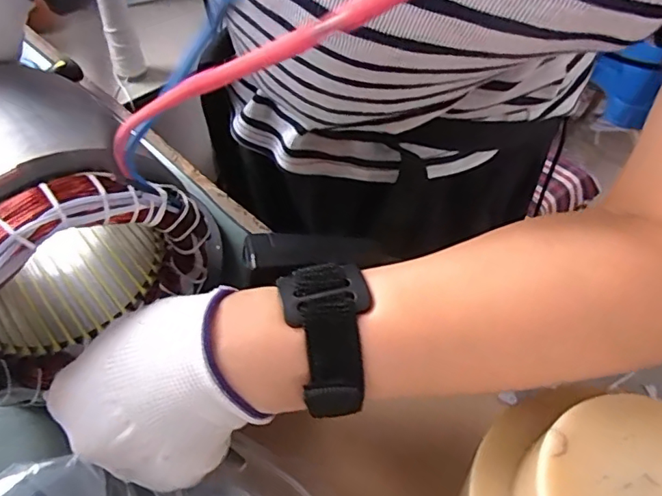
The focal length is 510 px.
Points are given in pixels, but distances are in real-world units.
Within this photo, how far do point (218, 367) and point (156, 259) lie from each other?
5.23 inches

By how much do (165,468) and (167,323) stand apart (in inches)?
2.55

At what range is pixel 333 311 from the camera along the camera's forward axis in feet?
0.650

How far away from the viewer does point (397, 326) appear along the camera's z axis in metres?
0.197

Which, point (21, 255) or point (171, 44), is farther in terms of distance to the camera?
point (171, 44)

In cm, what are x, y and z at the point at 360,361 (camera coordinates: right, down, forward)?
(1.1, 4.3, 19.7)

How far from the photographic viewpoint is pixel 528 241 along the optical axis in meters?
0.205

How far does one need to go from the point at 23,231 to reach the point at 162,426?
100 mm

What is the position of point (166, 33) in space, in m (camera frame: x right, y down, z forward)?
(-0.279, -0.363, 0.841)

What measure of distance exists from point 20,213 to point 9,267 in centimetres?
2.3

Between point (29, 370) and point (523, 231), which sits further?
point (29, 370)

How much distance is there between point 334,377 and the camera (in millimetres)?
196

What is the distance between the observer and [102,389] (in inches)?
8.44

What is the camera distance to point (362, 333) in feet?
0.646

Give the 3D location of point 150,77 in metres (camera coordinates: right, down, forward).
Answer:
(-0.308, -0.290, 0.845)

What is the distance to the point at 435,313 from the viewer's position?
7.73 inches

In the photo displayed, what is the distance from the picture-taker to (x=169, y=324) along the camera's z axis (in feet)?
0.707

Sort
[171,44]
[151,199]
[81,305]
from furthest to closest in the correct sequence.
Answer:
[171,44], [81,305], [151,199]

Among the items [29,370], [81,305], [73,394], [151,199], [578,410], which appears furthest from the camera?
[81,305]

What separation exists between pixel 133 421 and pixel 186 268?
0.109 metres

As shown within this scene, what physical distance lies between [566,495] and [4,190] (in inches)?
9.90

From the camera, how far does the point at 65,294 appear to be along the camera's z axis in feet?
1.015

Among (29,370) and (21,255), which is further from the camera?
(29,370)
